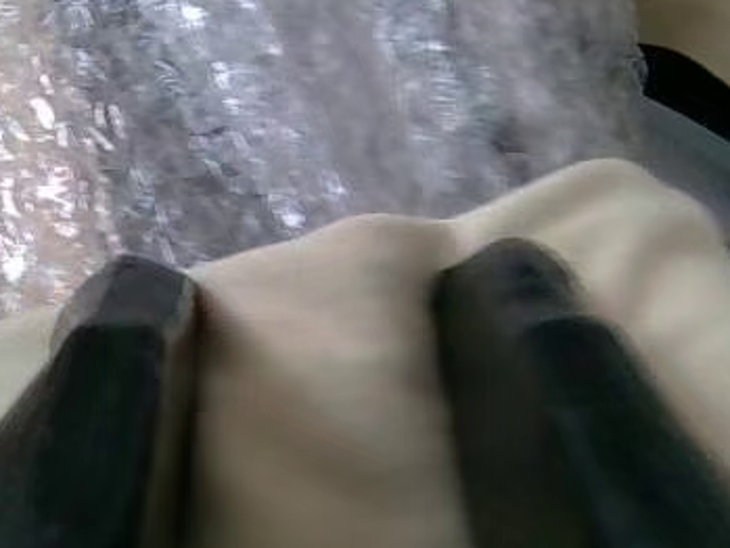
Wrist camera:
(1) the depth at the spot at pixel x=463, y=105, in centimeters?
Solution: 13.4 centimeters.
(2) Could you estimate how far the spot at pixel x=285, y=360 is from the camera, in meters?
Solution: 0.092 meters.
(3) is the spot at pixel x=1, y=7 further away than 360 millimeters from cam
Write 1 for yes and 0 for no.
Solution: 0
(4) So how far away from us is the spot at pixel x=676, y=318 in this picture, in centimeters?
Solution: 10.4 centimeters.
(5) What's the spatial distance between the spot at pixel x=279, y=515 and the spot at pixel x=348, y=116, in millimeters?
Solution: 64 millimeters.
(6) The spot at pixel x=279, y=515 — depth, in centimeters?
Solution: 8.2 centimeters.
